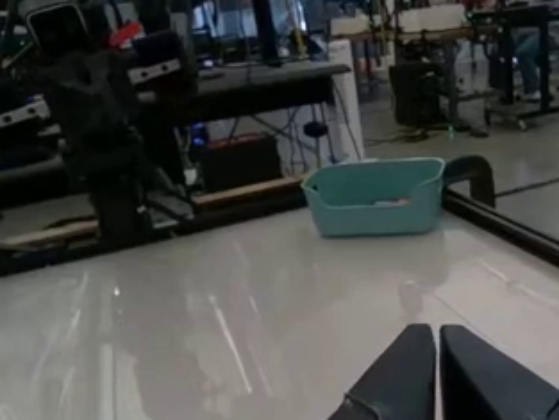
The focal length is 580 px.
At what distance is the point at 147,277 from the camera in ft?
2.080

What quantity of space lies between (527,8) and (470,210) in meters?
4.130

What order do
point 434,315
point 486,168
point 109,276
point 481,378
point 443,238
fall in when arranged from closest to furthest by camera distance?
1. point 481,378
2. point 434,315
3. point 443,238
4. point 109,276
5. point 486,168

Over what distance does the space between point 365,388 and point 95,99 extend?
0.511 meters

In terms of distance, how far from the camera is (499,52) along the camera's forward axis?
4.546 m

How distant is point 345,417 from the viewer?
0.068 m

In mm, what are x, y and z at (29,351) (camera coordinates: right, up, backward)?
(-207, -119, -519)

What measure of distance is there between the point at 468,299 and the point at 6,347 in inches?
15.64

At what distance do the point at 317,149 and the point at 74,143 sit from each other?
0.859 metres

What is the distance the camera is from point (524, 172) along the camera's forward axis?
11.054 ft

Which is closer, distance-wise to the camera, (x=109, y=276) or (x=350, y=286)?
(x=350, y=286)

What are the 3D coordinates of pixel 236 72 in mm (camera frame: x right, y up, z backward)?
(-82, 281, -1251)

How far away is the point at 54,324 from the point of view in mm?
561

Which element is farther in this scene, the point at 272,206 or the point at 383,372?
the point at 272,206

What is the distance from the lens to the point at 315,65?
115.1 cm

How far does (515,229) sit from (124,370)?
0.371 metres

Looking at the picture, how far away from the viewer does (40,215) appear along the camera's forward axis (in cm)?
95.4

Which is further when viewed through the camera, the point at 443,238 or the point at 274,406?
the point at 443,238

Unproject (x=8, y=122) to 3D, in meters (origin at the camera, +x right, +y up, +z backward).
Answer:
(-0.239, 0.077, -0.572)

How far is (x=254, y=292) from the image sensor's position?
55.0 cm

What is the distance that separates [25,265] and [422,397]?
71.7 centimetres

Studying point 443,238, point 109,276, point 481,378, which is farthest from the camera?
point 109,276

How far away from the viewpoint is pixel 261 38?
1.432m
